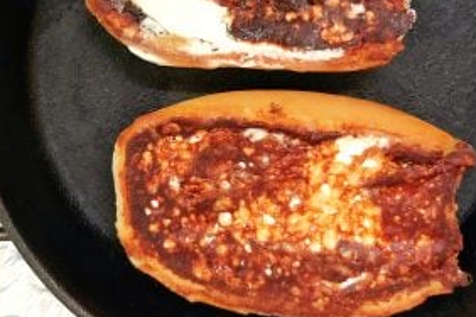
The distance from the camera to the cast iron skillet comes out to 510 mm.
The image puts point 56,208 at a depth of 508 mm.
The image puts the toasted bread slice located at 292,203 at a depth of 468 mm.
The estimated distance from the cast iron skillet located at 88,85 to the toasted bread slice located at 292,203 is 88 mm.
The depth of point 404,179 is 466 mm.
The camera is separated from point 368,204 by 466 mm.
